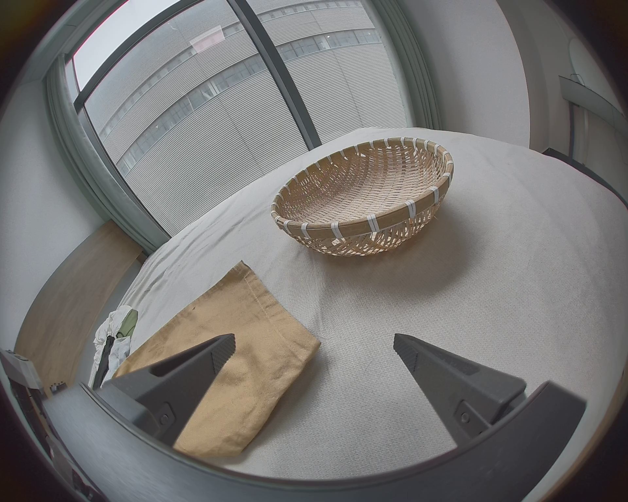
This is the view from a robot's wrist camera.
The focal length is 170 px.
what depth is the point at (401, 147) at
10.2 in or so.
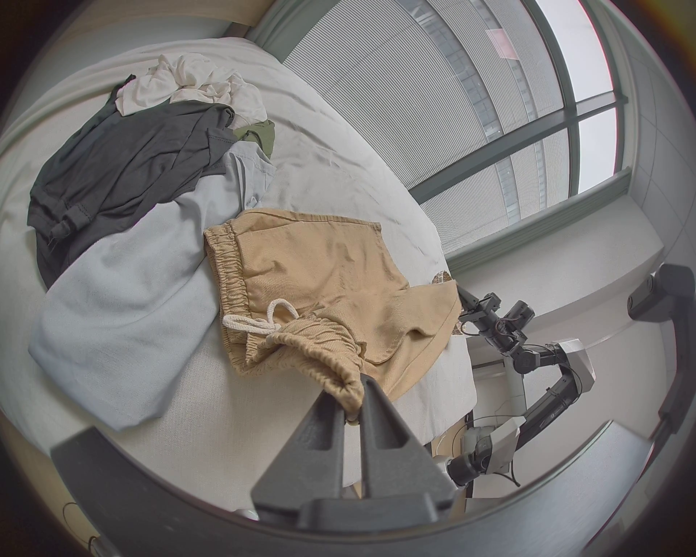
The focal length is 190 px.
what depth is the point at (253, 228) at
8.5 in or so.
